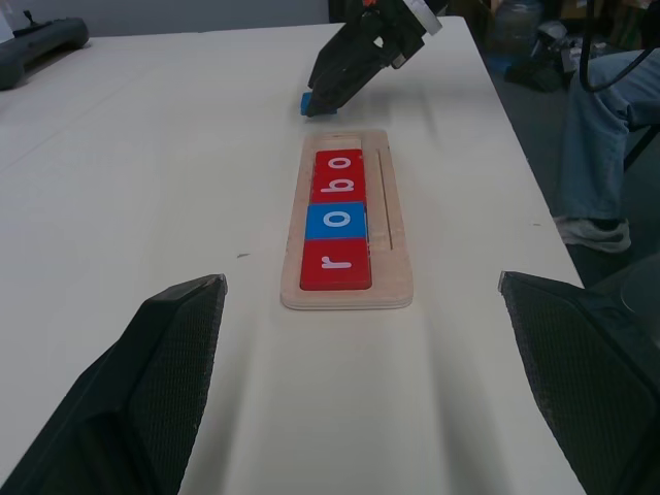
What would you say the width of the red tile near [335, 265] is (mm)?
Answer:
31 mm
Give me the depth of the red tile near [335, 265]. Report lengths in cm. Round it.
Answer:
18 cm
